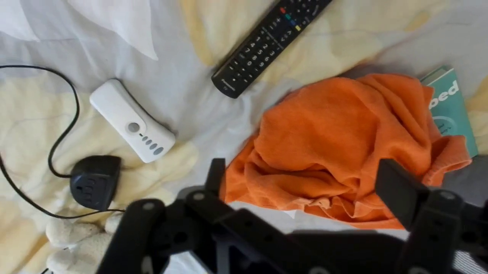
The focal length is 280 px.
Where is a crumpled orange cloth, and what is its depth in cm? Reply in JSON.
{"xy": [320, 129], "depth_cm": 41.1}
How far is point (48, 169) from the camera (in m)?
0.44
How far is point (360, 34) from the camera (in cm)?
40.2
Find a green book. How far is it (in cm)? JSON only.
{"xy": [451, 107], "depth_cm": 50.0}
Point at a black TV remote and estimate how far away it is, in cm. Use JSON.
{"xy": [266, 49], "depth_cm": 38.7}
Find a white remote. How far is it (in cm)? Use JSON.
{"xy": [132, 120], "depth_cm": 39.8}
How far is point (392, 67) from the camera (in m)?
0.45
